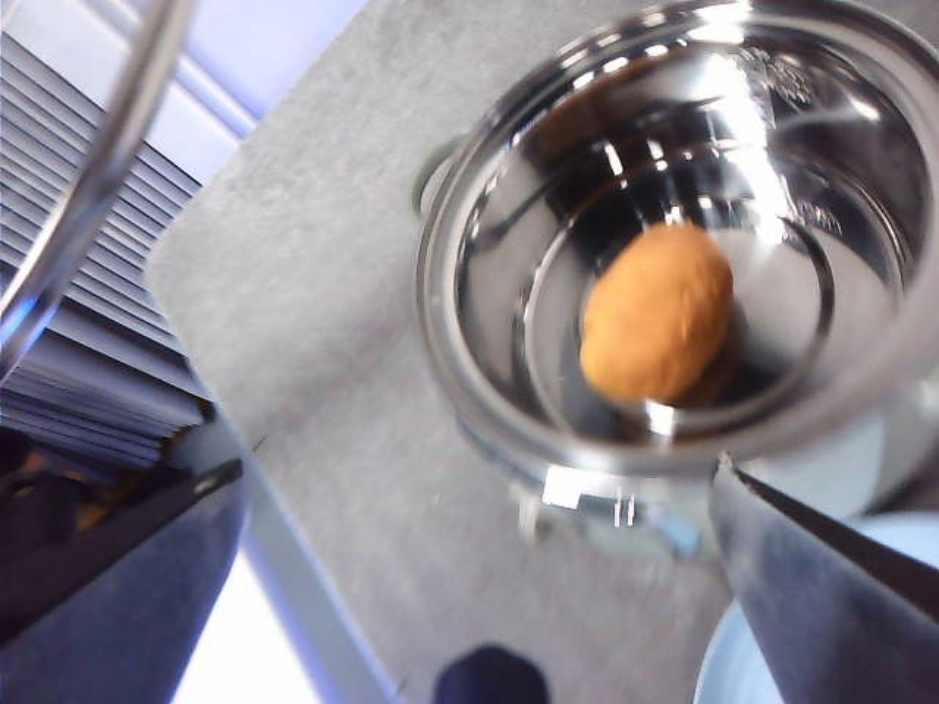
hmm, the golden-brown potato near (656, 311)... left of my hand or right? For the golden-brown potato near (656, 311), it's right.
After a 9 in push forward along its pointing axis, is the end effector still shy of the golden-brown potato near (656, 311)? no
